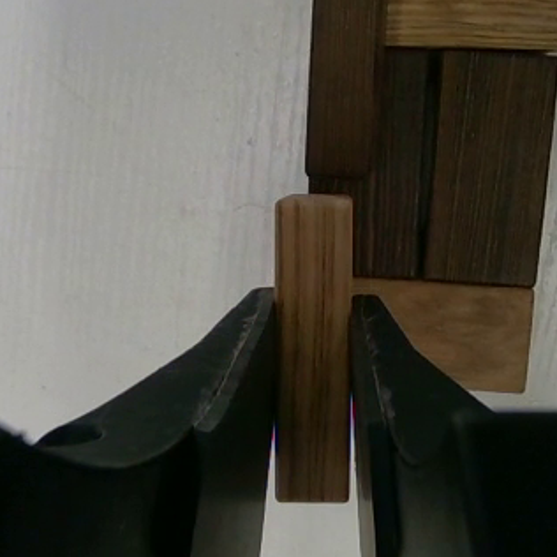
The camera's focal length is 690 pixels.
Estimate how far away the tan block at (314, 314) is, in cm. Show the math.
Physical size ≈ 5.9 cm
Endpoints: (314, 194), (314, 501)
Size in the image = 501 − 194 = 307 px
Distance = focal length × physical size ÷ size in the image = 690 × 5.9 ÷ 307 = 13.3 cm
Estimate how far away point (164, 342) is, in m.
0.22
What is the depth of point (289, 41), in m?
0.20
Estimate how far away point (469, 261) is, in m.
0.18
